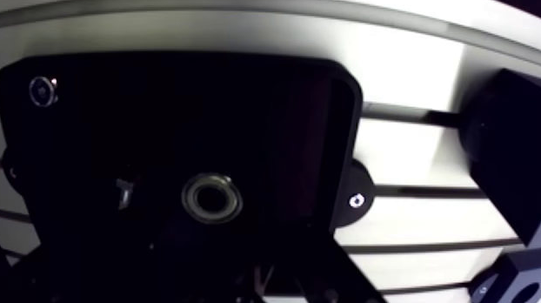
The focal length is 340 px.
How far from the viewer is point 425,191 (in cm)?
20.1

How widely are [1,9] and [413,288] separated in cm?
36.2

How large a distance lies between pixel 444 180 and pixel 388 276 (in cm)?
9.0

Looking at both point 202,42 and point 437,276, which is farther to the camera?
point 437,276

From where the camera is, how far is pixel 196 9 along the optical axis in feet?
0.483

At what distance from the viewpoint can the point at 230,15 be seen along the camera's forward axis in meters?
0.147

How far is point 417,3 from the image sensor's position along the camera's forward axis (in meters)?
0.142

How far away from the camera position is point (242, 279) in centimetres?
9.4

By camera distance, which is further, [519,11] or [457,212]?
[457,212]

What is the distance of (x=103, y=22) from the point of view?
0.476 ft

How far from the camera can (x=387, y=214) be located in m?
0.203

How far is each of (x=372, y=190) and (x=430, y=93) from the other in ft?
0.208

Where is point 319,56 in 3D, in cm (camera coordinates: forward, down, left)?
(15.6, -4.6, -2.4)

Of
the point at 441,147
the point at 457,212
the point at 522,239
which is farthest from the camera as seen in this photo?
the point at 457,212

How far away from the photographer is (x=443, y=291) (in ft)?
0.811

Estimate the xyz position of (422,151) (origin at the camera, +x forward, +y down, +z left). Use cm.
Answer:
(18.1, 0.0, -8.9)

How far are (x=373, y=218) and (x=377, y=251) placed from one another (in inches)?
1.35

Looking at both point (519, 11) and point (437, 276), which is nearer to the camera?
point (519, 11)

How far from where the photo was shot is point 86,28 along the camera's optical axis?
0.479 ft

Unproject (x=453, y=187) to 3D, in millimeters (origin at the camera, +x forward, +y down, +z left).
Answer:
(203, 24, -125)

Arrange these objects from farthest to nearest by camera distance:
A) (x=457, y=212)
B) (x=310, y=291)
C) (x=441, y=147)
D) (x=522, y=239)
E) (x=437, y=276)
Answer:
(x=437, y=276)
(x=457, y=212)
(x=441, y=147)
(x=522, y=239)
(x=310, y=291)

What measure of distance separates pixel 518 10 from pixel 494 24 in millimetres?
21
